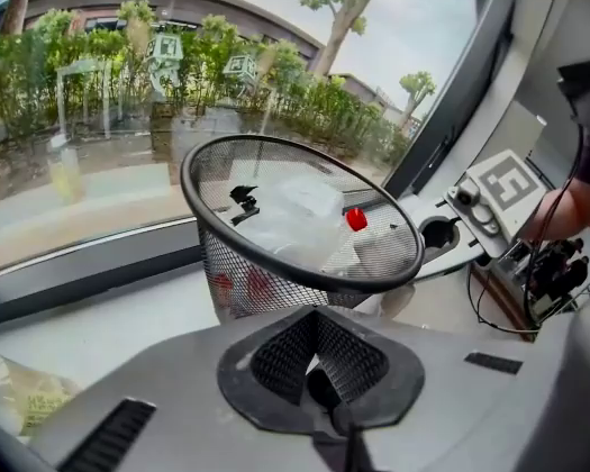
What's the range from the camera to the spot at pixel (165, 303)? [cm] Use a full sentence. In this image, the depth of the spot at pixel (165, 303) is roughly 23.7 centimetres.
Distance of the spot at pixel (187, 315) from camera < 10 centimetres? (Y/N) N
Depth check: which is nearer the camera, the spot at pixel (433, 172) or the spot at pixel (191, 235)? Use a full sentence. Of the spot at pixel (433, 172) and the spot at pixel (191, 235), nearest the camera position is the spot at pixel (191, 235).
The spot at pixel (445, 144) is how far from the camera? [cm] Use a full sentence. Along the camera's viewing axis, the spot at pixel (445, 144) is 98.4 centimetres out.
